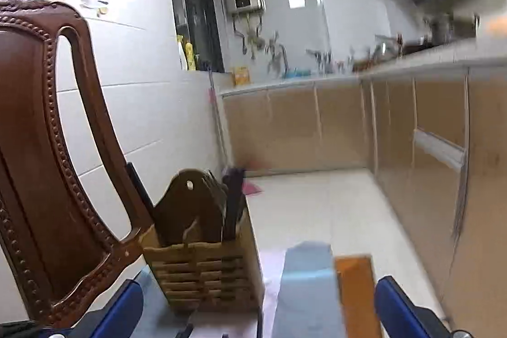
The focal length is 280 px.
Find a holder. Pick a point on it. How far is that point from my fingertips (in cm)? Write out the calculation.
Where the fingertips would meet: pixel (263, 278), depth ≈ 12.9 cm
Holder: pixel (206, 266), depth ≈ 34.7 cm
Forward = object depth - fingertip depth = 34.7 - 12.9 = 21.8 cm
Right of the fingertips ≈ -7.1 cm
Down from the fingertips ≈ 4.6 cm
Distance = sqrt(forward^2 + right^2 + down^2) = sqrt(21.8^2 + (-7.1)^2 + 4.6^2) = 23.4 cm
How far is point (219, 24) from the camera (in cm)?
239.0
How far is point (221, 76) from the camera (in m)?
2.264
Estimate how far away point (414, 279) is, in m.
0.936
